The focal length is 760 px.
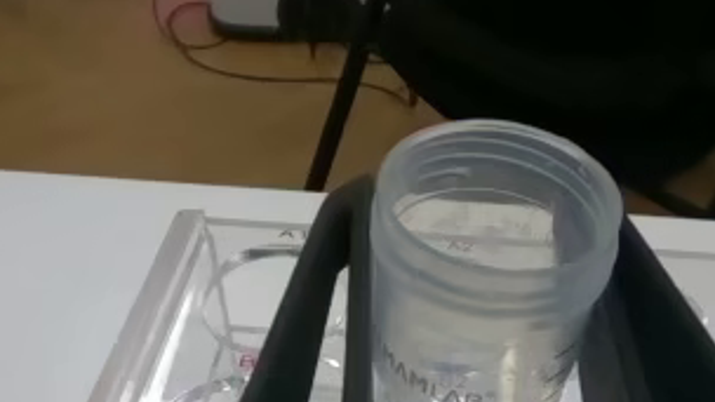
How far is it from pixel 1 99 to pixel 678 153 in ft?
4.770

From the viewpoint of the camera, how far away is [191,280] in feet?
0.539

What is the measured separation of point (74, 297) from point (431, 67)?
705mm

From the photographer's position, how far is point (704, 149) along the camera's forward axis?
776mm

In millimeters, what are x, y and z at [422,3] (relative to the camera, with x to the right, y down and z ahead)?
(74, -220, 857)

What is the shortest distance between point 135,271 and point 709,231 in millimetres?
204

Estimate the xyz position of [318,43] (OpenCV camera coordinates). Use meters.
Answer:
(-0.089, -0.375, 1.851)

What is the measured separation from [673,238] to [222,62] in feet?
5.362

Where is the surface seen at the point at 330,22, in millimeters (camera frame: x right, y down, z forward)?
(-60, -415, 1805)

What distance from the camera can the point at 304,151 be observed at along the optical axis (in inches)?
60.22

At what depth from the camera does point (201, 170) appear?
1493 mm

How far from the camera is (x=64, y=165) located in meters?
1.513

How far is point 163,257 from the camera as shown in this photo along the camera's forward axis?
0.160 m

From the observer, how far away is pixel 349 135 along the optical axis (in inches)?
61.61

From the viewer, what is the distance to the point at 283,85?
1.723 m

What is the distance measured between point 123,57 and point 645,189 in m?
1.374

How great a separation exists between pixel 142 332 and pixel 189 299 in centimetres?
2.0

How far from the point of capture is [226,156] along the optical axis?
1.527 meters
